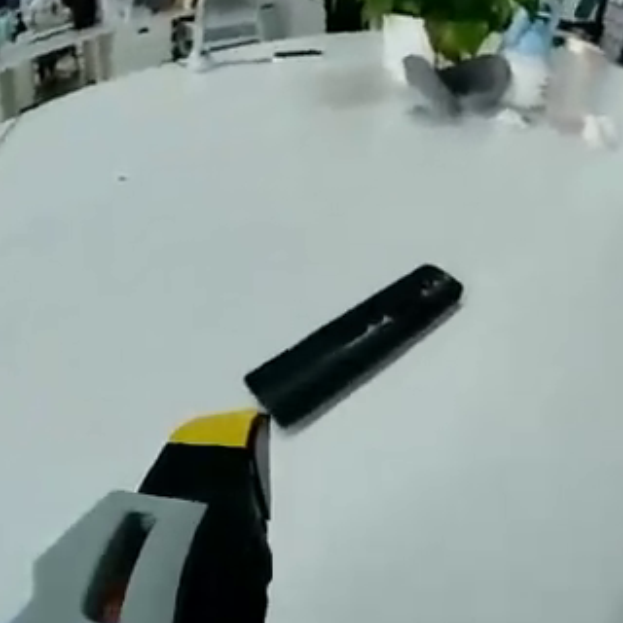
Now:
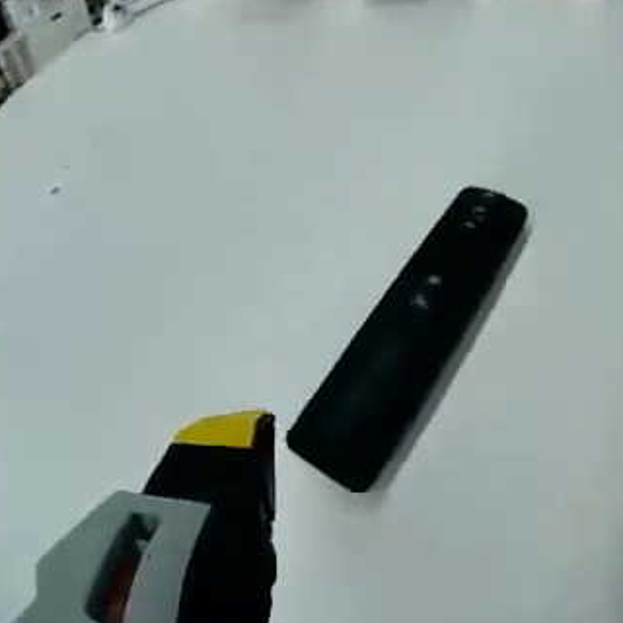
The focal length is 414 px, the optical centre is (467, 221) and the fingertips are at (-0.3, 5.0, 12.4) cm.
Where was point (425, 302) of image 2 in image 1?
[375, 331]
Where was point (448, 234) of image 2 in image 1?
[401, 292]
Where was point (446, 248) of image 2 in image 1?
[395, 301]
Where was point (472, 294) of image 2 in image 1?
[399, 336]
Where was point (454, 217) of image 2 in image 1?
[410, 282]
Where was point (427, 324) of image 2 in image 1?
[363, 343]
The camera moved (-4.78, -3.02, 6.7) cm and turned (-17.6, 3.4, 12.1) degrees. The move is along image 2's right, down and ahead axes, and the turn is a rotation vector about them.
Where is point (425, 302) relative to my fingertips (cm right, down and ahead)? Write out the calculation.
Same point in image 1: (375, 331)
Lens distortion: small
Without the rotation = (375, 331) rotated by (17.6, -3.4, -12.1) degrees = (364, 222)
Disparity in y = 222 − 302 = -80 px
Pixels from centre = 222 − 221 = 1 px
Depth = (focal length × move down − pixels from centre × move ahead) / disparity = (414 × (-3.02) − 1 × 6.7) / (-80) = (-1250.28 − 6.7) / (-80) = -1256.98 / (-80) = 15.7 cm
Right of the camera = (x − centre x) × depth / focal length = (425 − 467) × 15.7 / 414 = -1.6 cm
Down from the camera = (y − centre y) × depth / focal length = (302 − 221) × 15.7 / 414 = 3.1 cm
Offset = (right, down, depth) − fingertips = (-1.6, 3.1, 15.7) − (-0.3, 5.0, 12.4) = (-1.3, -1.9, 3.3) cm
Between the fingers? no
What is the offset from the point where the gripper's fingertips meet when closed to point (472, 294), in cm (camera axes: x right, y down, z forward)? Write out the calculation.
Same point in image 1: (399, 336)
Lens distortion: small
Without the rotation = (399, 336) rotated by (17.6, -3.4, -12.1) degrees = (389, 221)
Disparity in x = 389 − 472 = -83 px
Pixels from centre = 389 − 467 = -78 px
Depth = (focal length × move right − pixels from centre × move ahead) / disparity = (414 × (-4.78) − (-78) × 6.7) / (-83) = (-1978.92 − (-522.6)) / (-83) = -1456.32 / (-83) = 17.5 cm
Right of the camera = (x − centre x) × depth / focal length = (472 − 467) × 17.5 / 414 = 0.2 cm
Down from the camera = (y − centre y) × depth / focal length = (294 − 221) × 17.5 / 414 = 3.1 cm
Offset = (right, down, depth) − fingertips = (0.2, 3.1, 17.5) − (-0.3, 5.0, 12.4) = (0.5, -1.9, 5.1) cm
Between the fingers? no
